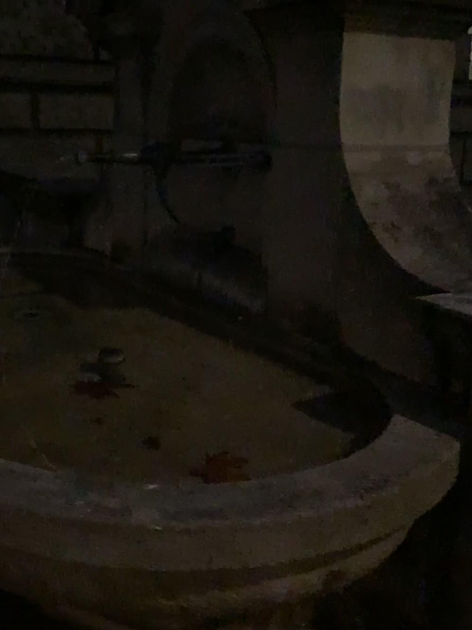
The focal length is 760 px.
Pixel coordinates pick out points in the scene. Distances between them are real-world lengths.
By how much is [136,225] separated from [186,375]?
0.72 metres

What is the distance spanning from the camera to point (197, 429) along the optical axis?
10.0ft

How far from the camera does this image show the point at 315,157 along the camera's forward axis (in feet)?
7.02

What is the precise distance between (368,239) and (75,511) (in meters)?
1.09

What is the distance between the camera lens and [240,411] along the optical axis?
2.74 metres

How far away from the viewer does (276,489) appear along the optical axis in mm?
1394

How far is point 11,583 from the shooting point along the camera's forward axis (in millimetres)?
1492

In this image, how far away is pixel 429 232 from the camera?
2.07 meters

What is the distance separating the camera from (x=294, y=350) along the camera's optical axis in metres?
2.34

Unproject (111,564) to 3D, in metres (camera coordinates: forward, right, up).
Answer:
(1.29, -0.21, -0.43)

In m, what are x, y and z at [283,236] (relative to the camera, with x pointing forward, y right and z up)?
(2.34, 0.14, 0.24)

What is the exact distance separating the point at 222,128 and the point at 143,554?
5.96ft

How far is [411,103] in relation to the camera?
7.17 ft

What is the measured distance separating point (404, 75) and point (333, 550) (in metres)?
1.35

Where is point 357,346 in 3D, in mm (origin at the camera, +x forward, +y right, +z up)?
(2085, 331, -87)

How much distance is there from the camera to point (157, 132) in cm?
306

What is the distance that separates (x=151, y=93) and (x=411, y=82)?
4.00ft
